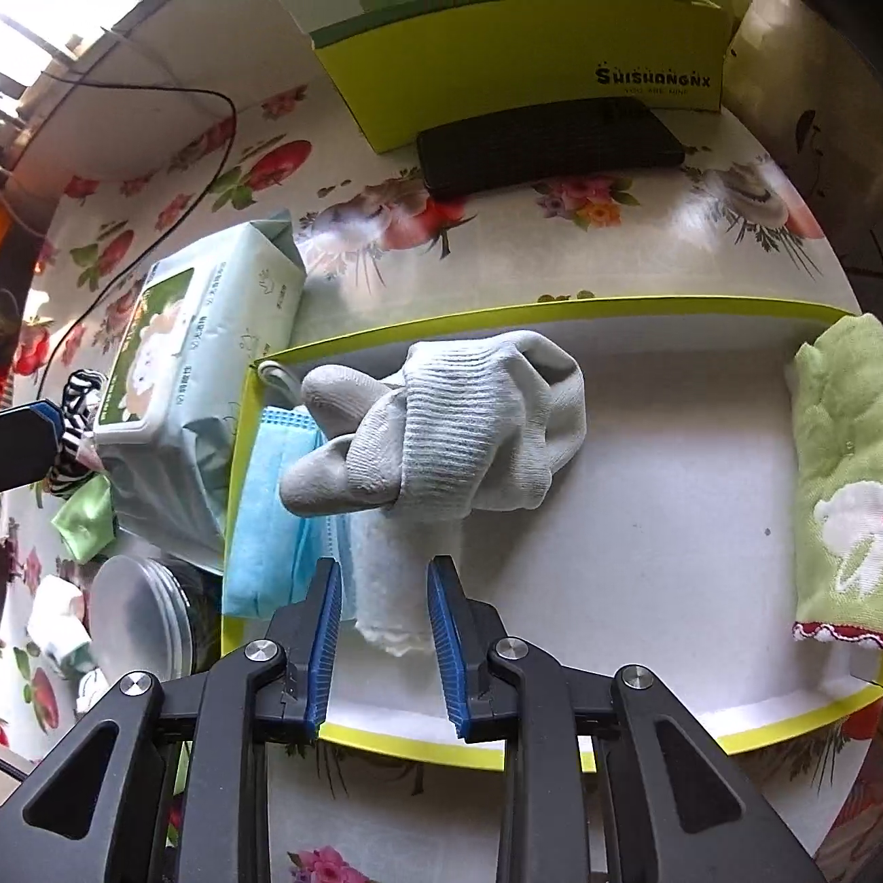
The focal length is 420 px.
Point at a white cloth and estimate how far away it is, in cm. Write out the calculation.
Position in the image: (387, 584)
Edges: (304, 376), (486, 511)
Size in the image = √((486 - 304)² + (511 - 376)²) = 227 px
Physical size ≈ 6.9 cm
Depth = focal length × physical size / size in the image = 420 × 6.9 / 227 = 12.8 cm
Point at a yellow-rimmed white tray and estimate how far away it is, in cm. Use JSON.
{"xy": [516, 312], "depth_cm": 13.7}
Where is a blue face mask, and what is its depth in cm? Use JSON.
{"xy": [272, 530], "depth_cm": 15.3}
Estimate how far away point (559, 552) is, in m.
0.141
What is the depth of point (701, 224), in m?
0.141
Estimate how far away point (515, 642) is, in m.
0.080
